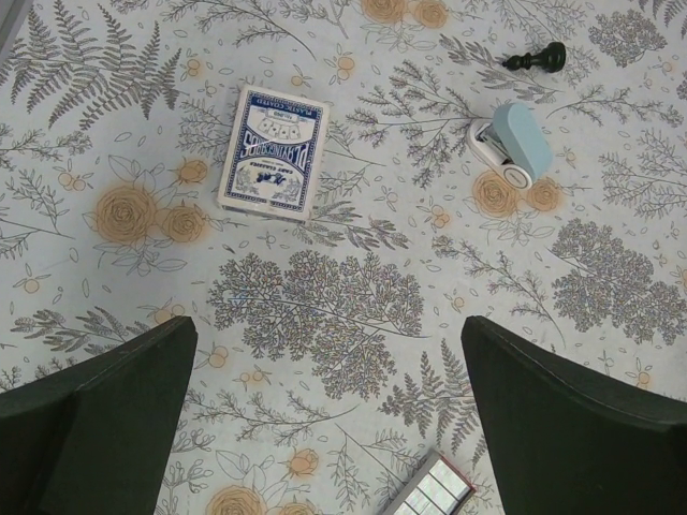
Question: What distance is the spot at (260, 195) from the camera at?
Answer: 32.0 cm

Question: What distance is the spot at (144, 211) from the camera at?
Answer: 32.5 cm

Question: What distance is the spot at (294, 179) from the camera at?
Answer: 32.6 cm

